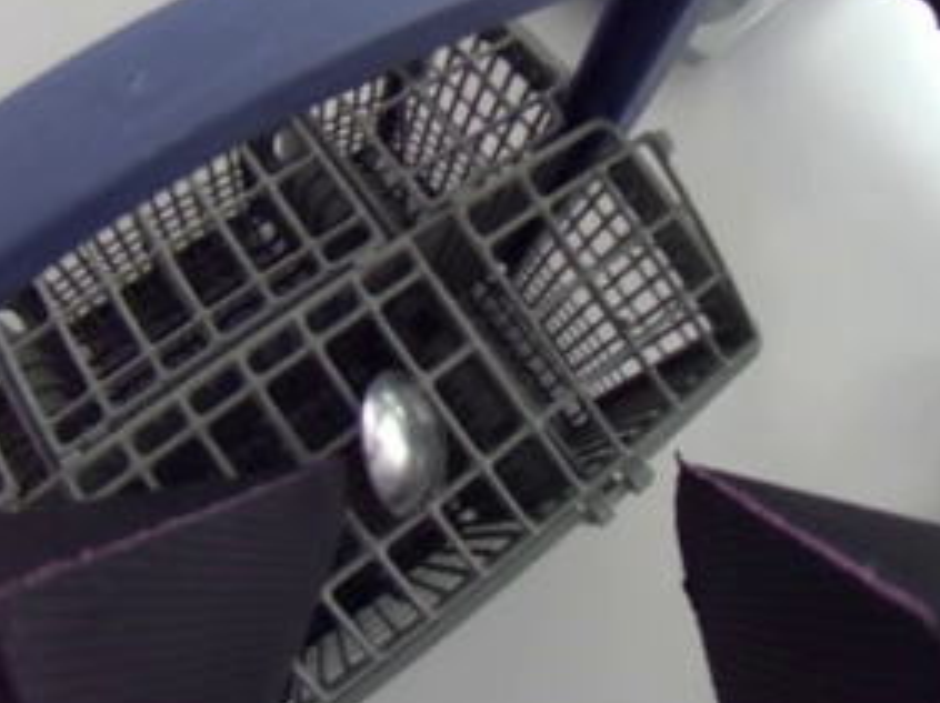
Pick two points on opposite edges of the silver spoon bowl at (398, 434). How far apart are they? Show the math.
Actual size ≈ 2.7 cm
Edges: (389, 375), (417, 515)
Size in the image = √((417 − 389)² + (515 − 375)²) = 143 px
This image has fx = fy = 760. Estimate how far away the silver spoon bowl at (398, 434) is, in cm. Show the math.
Depth = focal length × actual size / size in the image = 760 × 2.7 / 143 = 14.3 cm
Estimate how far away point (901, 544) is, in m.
0.060
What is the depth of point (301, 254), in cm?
16.2
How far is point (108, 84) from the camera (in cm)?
6.0
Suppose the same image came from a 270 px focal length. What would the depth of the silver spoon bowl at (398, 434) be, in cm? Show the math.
Depth = focal length × actual size / size in the image = 270 × 2.7 / 143 = 5.1 cm
